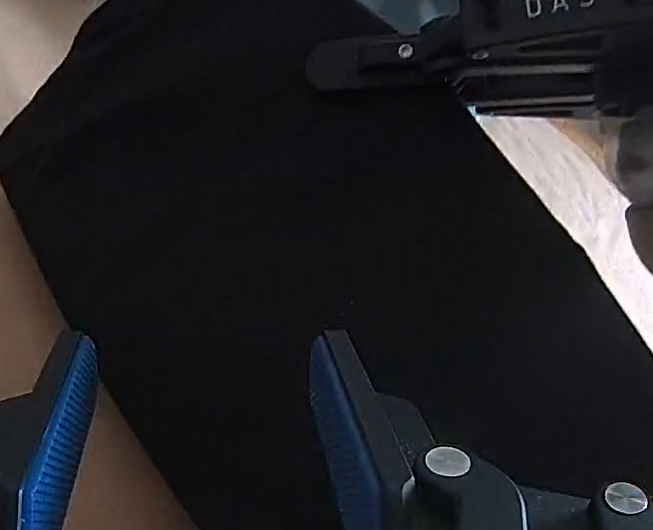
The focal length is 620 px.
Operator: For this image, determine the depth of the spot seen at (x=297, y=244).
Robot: about 19.5 centimetres
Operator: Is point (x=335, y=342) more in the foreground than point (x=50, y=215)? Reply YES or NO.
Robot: YES
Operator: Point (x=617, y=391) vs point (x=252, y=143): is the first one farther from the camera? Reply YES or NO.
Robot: NO
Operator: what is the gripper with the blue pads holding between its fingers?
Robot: it isn't holding anything, its fingers are open.
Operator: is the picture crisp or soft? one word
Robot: soft
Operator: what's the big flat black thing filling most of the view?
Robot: a piece of black fabric
